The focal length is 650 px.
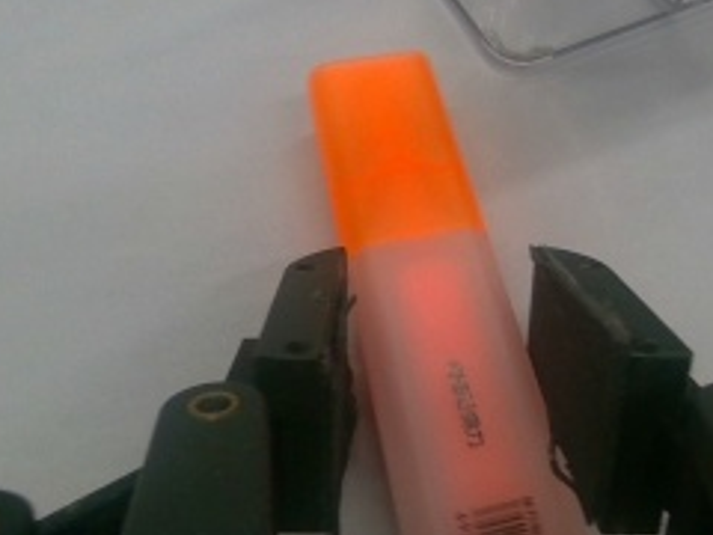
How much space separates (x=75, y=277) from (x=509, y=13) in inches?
4.09

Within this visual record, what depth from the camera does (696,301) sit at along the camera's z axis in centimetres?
11.1

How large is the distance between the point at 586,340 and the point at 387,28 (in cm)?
9.4

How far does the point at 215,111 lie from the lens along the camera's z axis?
135 millimetres

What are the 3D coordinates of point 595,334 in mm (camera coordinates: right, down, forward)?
(28, 8, 75)

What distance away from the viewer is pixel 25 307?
0.378 ft

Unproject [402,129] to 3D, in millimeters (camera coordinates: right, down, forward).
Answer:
(8, -22, 105)

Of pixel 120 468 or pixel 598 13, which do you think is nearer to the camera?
pixel 120 468

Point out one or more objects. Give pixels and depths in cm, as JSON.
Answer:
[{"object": "highlighter", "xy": [444, 370], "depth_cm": 8.5}]

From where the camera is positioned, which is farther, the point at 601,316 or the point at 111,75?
the point at 111,75

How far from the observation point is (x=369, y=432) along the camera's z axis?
0.094 metres

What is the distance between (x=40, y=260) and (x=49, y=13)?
66 mm

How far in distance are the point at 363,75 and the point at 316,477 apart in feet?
0.219

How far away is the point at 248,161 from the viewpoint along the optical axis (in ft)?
0.422

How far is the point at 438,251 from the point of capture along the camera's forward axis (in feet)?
0.309

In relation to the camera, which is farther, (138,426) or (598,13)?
(598,13)

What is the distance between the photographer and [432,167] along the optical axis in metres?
0.103

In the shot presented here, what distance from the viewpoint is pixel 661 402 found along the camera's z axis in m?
0.069
